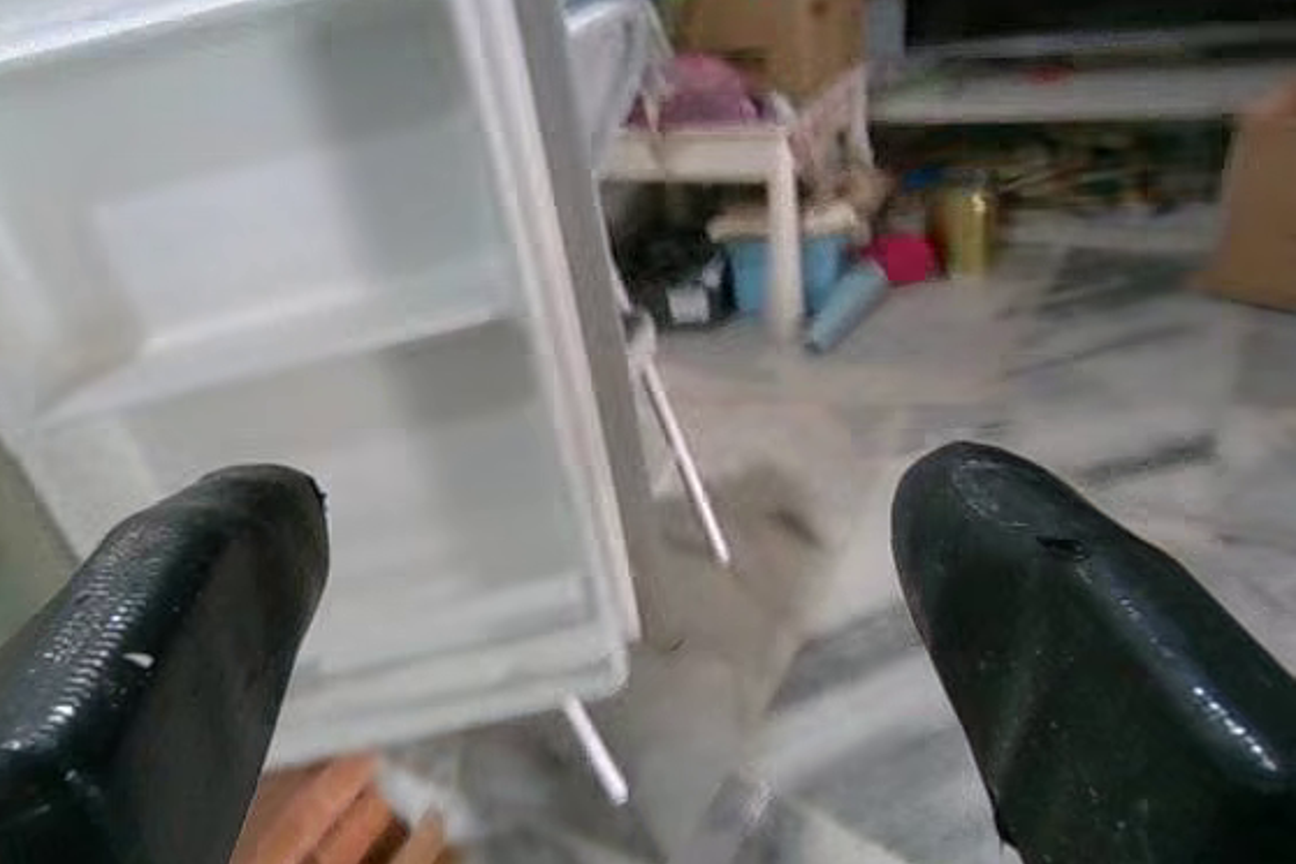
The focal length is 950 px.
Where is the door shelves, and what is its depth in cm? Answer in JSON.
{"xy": [311, 327], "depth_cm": 62.8}
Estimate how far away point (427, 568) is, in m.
0.790
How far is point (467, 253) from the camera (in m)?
0.637
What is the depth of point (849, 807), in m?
0.962
